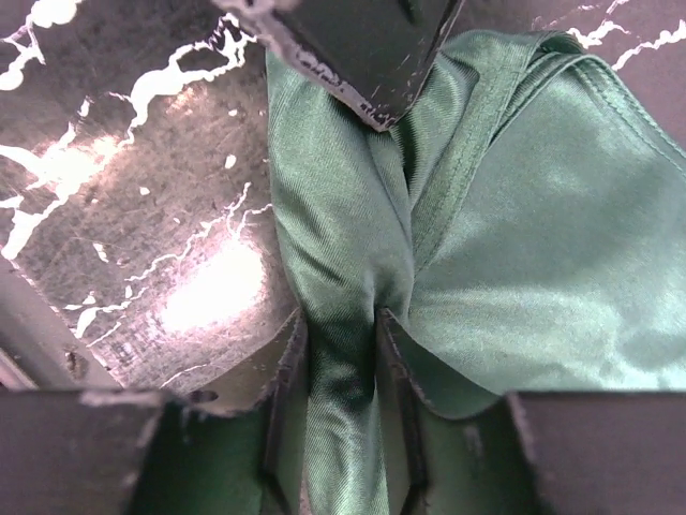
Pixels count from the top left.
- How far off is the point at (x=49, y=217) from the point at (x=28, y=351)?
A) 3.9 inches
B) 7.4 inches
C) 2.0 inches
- C) 2.0 inches
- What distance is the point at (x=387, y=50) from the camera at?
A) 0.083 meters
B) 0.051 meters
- A) 0.083 meters
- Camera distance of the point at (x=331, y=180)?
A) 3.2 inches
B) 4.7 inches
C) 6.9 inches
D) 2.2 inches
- B) 4.7 inches
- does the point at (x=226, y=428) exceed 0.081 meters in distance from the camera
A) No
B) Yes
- A) No
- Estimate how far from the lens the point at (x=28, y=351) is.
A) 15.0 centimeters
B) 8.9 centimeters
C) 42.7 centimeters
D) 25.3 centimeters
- A) 15.0 centimeters
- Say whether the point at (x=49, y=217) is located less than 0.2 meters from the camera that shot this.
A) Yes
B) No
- A) Yes
